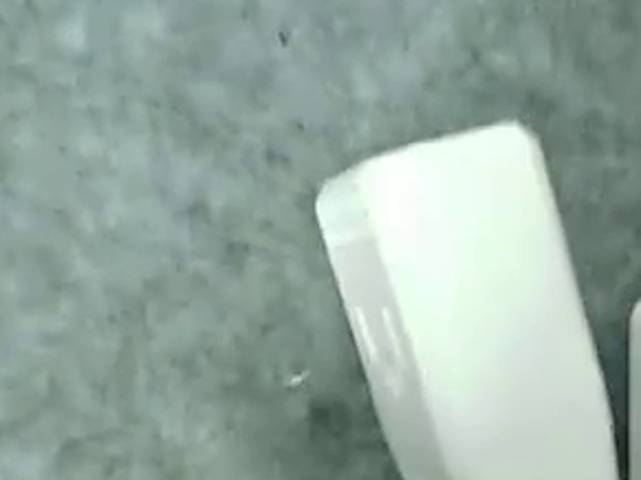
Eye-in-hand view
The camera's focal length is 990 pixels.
From this vantage point, how far off is the white connector housing @ (465,344)? Answer in a sentence.

The camera is separated from the white connector housing @ (465,344) by 11.3 centimeters.

Find the depth of the spot at pixel (172,260). Answer in a sentence.

Along the camera's viewing axis, the spot at pixel (172,260) is 13.3 centimeters out.

From where the camera stands, is the spot at pixel (562,126) or the spot at pixel (553,417) closer? Answer in a sentence.

Measured from the camera, the closer of the spot at pixel (562,126) and the spot at pixel (553,417) is the spot at pixel (553,417).

What's the z-distance of the spot at pixel (342,373) from the camera? Answer in a sentence.

From where the picture was taken, the spot at pixel (342,373) is about 13.5 centimeters away.

Say the depth of the spot at pixel (181,254). Answer in a sentence.

The camera is separated from the spot at pixel (181,254) by 13.3 centimeters.

How far away from the viewer does the spot at pixel (582,412) sit? Answer in a sentence.

Along the camera's viewing axis, the spot at pixel (582,412) is 11.5 centimeters out.

Need depth of the spot at pixel (73,276) from the camera. Answer in a sentence.

The camera sees the spot at pixel (73,276) at a depth of 13.1 centimeters.

